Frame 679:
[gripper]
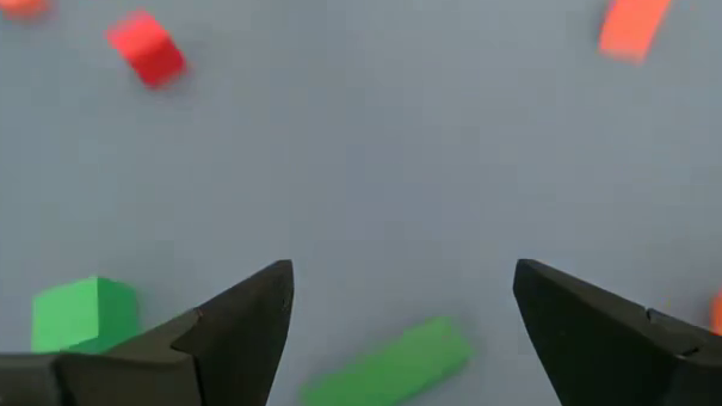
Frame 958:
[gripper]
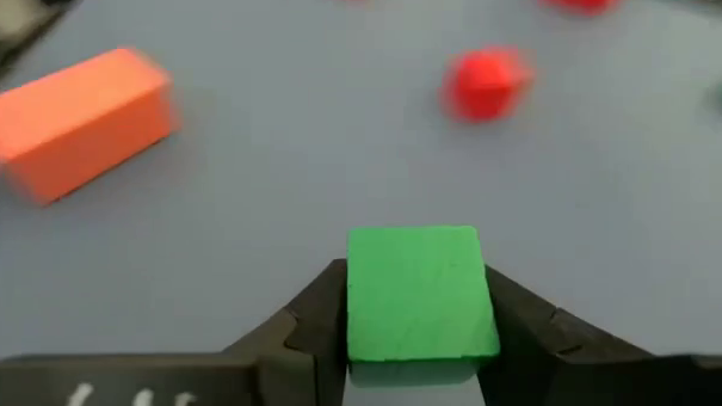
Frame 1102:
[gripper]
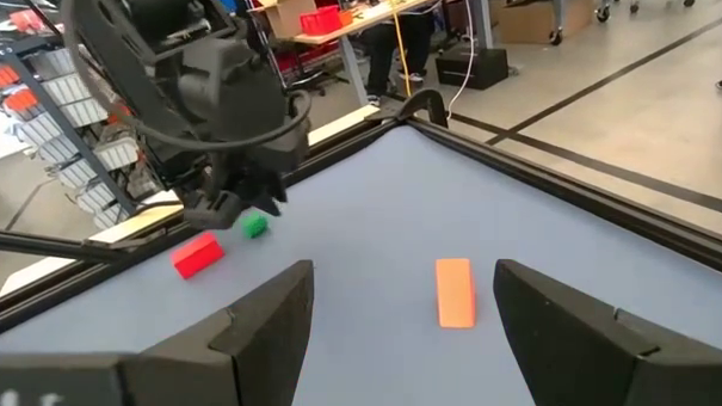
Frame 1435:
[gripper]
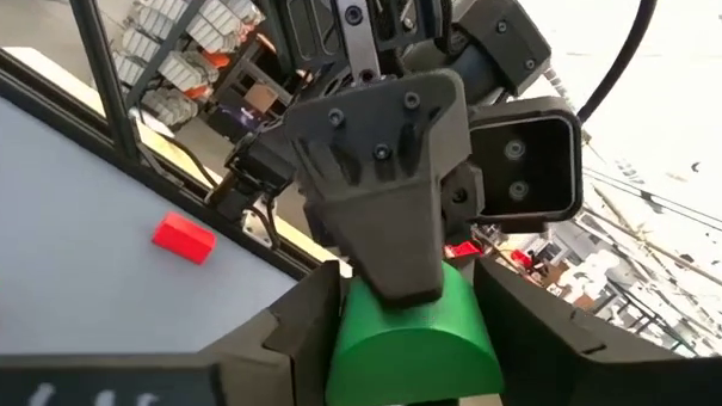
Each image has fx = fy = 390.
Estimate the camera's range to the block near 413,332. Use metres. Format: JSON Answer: {"value_m": 0.074}
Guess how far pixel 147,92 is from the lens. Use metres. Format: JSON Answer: {"value_m": 2.387}
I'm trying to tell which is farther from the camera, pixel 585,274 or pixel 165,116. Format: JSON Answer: {"value": "pixel 585,274"}
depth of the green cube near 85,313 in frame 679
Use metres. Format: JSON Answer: {"value_m": 0.172}
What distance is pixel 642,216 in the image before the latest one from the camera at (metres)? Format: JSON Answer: {"value_m": 0.338}
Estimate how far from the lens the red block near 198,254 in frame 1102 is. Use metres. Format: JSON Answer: {"value_m": 0.495}
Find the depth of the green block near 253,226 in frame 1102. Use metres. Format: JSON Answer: {"value_m": 0.529}
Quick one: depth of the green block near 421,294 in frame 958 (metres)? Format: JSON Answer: {"value_m": 0.083}
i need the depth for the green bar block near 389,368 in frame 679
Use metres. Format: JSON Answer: {"value_m": 0.167}
